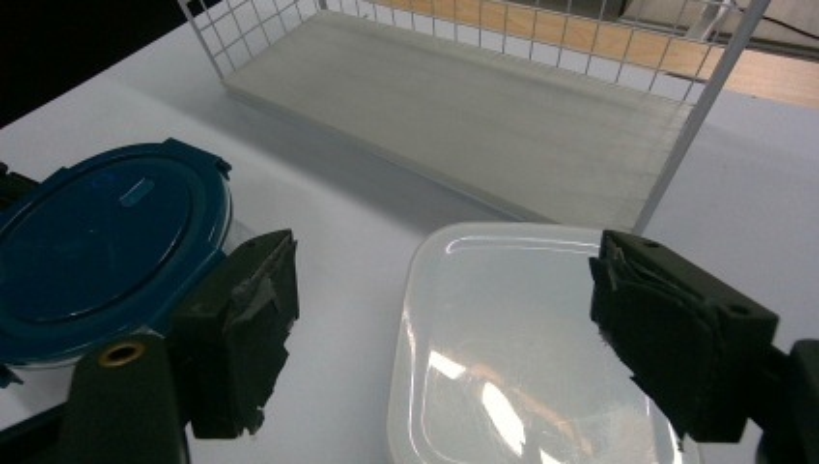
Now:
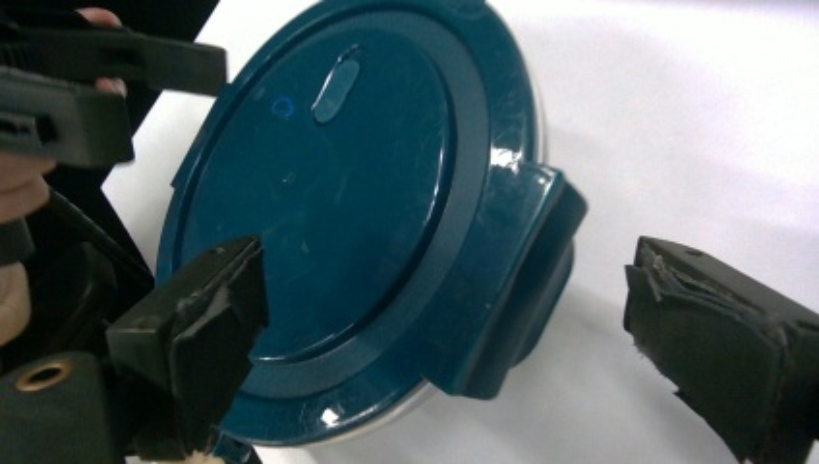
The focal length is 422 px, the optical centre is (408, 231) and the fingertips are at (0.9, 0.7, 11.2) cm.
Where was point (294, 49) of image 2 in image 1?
[116, 163]
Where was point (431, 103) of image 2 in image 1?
[182, 211]
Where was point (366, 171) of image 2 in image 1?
[141, 238]
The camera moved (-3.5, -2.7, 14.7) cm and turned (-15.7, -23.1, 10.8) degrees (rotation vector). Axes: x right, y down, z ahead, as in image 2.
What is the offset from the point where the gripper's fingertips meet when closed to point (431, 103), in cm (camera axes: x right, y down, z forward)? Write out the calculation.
Match in image 1: (182, 211)
Lens distortion: small
Without the rotation = (182, 211) rotated by (15.7, 23.1, -10.8) degrees = (356, 124)
Shift in x = 356 - 431 = -75 px
Pixels from centre = 356 - 408 = -52 px
Depth = (focal length * move right - pixels from centre * move ahead) / shift = (422 * (-3.5) - (-52) * 14.7) / (-75) = (-1477 - (-764.4)) / (-75) = -712.6 / (-75) = 9.5 cm
Right of the camera = (x - centre x) * depth / focal length = (431 - 408) * 9.5 / 422 = 0.5 cm
Down from the camera = (y - centre y) * depth / focal length = (103 - 231) * 9.5 / 422 = -2.9 cm
From the fingertips = (right, down, depth) - fingertips = (0.5, -2.9, 9.5) - (0.9, 0.7, 11.2) = (-0.4, -3.6, -1.7) cm
Between the fingers? no
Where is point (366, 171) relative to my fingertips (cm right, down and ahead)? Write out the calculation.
Match in image 1: (141, 238)
Lens distortion: small, but the point shifts too little to triangulate reliably
Estimated depth ≈ 11.0 cm
Right of the camera = (x - centre x) * depth / focal length = (366 - 408) * 11.0 / 422 = -1.1 cm
Down from the camera = (y - centre y) * depth / focal length = (171 - 231) * 11.0 / 422 = -1.6 cm
From the fingertips = (right, down, depth) - fingertips = (-1.1, -1.6, 11.0) - (0.9, 0.7, 11.2) = (-2.0, -2.3, -0.2) cm
Between the fingers? no
